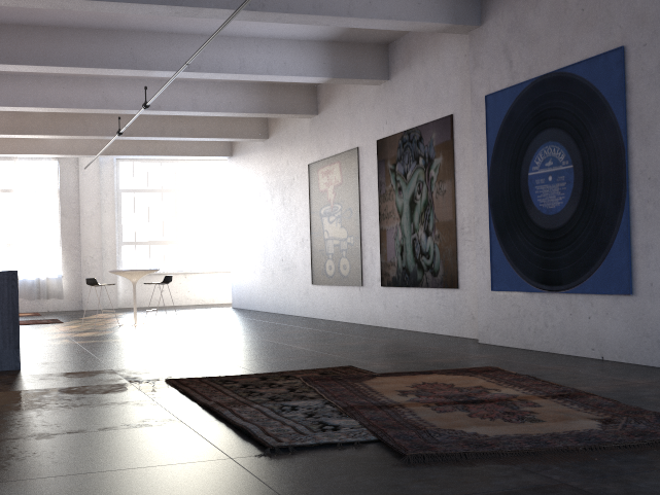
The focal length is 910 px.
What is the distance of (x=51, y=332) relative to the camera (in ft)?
46.0

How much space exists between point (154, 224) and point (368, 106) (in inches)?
435

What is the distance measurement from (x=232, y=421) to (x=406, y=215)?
24.2 ft

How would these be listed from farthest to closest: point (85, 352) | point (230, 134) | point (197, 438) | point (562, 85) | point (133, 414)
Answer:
point (230, 134) → point (85, 352) → point (562, 85) → point (133, 414) → point (197, 438)

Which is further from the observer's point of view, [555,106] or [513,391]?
[555,106]

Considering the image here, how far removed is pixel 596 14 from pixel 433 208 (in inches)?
154

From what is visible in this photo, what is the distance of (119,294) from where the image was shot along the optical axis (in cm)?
2274

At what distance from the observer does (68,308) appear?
2212 cm

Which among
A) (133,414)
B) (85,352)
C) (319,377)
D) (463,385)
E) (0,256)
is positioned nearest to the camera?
(133,414)

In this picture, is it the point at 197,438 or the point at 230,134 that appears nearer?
the point at 197,438

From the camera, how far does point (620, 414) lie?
516cm

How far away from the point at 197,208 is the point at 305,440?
1938 centimetres

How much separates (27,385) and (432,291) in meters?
5.71

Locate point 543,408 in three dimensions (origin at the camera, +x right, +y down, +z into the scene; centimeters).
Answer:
(126, 95, 541)

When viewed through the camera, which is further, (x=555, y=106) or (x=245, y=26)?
(x=245, y=26)

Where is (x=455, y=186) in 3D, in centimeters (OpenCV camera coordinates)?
(151, -73, 1107)

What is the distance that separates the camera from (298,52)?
1230 centimetres

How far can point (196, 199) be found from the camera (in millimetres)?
23618

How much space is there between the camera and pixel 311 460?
4.28 m

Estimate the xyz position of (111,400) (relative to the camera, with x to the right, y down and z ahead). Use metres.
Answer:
(-1.55, 1.09, 6.44)

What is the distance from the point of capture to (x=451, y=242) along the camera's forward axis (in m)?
11.2

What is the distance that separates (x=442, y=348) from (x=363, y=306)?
13.8 feet

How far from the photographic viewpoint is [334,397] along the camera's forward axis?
610cm
